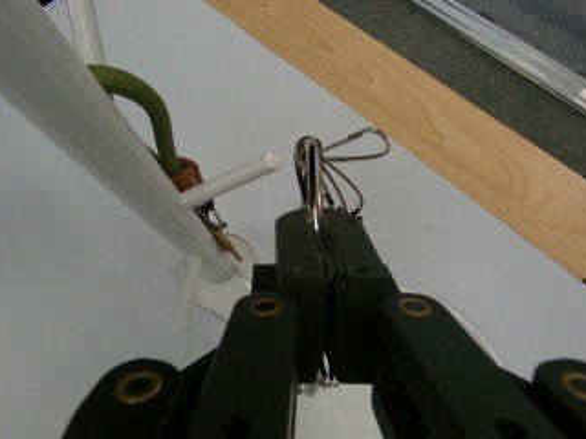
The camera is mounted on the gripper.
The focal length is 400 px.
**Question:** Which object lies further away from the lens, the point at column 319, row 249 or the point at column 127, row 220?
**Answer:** The point at column 127, row 220

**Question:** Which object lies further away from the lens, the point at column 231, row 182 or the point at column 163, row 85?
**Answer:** The point at column 163, row 85

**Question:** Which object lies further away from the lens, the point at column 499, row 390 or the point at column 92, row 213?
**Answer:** The point at column 92, row 213

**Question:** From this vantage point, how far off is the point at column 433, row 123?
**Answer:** 35.7 centimeters

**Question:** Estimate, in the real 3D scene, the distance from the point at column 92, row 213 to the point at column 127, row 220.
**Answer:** 3.2 centimeters

